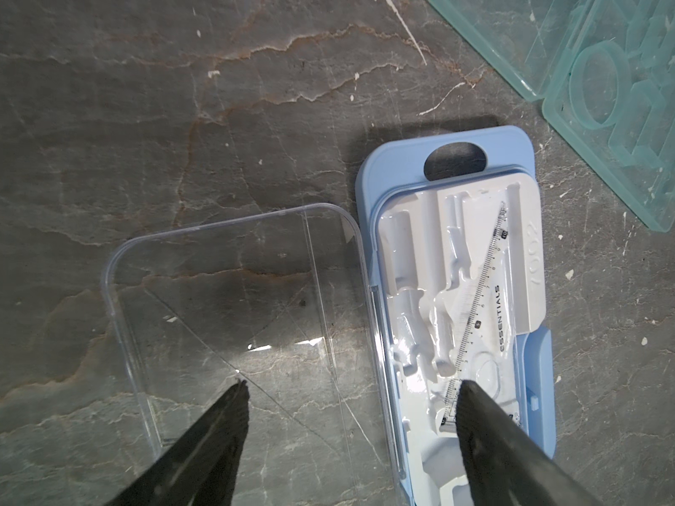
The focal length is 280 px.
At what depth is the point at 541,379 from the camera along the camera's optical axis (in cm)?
16.1

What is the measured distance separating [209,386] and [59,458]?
5.9 centimetres

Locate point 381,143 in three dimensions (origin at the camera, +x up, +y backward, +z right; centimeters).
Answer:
(5.2, -14.0, 2.2)

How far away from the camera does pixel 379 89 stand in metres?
0.136

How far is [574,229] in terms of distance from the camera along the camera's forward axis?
0.184 metres

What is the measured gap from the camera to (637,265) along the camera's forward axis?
0.207 m

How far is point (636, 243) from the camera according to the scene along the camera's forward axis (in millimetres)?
203

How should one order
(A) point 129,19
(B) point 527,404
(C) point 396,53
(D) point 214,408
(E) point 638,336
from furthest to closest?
(E) point 638,336 > (B) point 527,404 > (C) point 396,53 > (A) point 129,19 > (D) point 214,408

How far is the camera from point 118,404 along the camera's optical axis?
125mm

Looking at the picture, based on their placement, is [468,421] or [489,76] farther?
[489,76]

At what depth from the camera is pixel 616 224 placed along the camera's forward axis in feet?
0.638

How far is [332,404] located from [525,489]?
0.105m

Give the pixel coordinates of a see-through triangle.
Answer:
(486,314)

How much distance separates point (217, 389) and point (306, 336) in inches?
1.78

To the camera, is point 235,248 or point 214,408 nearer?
point 214,408

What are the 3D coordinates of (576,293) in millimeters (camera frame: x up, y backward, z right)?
(-27, -191, 169)

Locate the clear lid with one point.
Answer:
[230, 314]

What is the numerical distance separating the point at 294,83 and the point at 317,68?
0.50 inches

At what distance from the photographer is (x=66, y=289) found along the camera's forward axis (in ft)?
0.377
